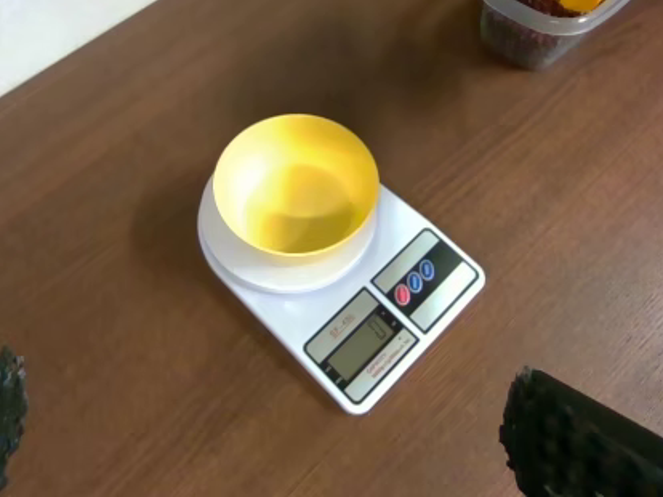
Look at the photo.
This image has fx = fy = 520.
Q1. how far do I still have to push forward to be even with the pale yellow bowl near <295, 181>
A1. about 321 millimetres

Q2. Which side of the fingers is the pale yellow bowl near <295, 181> on, and how far over?
A2. 18 millimetres to the right

Q3. From fingertips to the red button, what's the distance?
A3. about 317 millimetres

Q4. What left-right shift would put the TCP in line with the white scale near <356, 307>?
A4. 62 millimetres to the right

Q5. What is the projected distance from the fingertips to the white scale along the approach direction?
A5. about 248 millimetres

